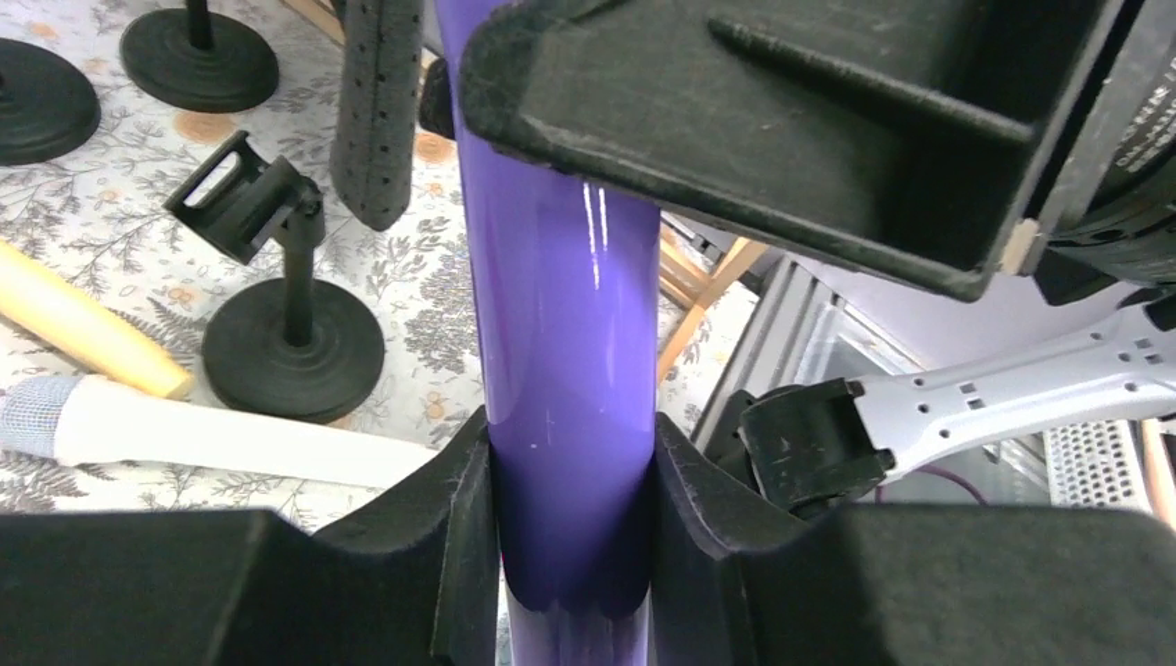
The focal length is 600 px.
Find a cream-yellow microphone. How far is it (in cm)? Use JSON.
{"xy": [46, 305], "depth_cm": 33.8}
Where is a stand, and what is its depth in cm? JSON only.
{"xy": [291, 336], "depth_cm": 38.3}
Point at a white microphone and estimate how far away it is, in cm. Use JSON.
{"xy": [75, 419], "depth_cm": 30.3}
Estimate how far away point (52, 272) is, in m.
0.353
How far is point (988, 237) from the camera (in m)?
0.086
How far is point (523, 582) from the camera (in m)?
0.117
